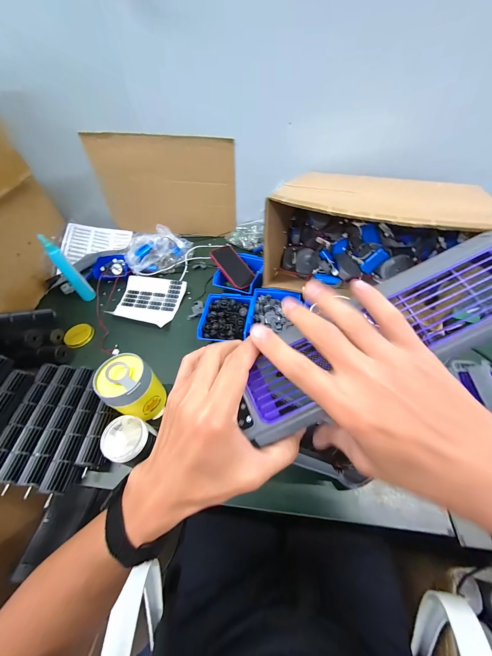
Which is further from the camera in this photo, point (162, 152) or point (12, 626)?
point (162, 152)

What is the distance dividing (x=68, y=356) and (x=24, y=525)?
0.687 m

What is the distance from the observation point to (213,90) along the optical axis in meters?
0.740

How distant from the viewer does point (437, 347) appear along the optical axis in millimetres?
193

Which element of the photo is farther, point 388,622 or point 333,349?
point 388,622

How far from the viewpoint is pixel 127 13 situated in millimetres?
556

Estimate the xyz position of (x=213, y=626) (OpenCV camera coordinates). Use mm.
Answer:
(-50, 457, 369)

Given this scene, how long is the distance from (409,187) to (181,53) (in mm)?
703

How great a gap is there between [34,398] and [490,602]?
1.188m

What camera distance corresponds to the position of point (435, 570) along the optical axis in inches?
20.26

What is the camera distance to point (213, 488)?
0.186 meters

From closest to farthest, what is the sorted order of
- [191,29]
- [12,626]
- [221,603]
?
1. [12,626]
2. [221,603]
3. [191,29]

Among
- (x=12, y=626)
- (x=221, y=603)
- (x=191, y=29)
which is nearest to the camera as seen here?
(x=12, y=626)

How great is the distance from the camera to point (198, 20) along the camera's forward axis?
629 mm

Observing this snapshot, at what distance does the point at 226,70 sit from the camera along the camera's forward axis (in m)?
0.720

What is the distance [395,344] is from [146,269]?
75.8 centimetres

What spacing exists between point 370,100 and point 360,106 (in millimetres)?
51

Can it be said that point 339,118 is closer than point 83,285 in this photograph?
No

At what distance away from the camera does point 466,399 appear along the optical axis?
0.501 feet

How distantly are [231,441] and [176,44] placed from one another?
3.182 feet

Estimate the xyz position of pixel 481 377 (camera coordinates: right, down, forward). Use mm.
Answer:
(450, 95, 462)

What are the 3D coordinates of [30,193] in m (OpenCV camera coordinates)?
(-0.645, -0.403, 0.721)

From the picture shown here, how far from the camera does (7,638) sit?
20.5 cm
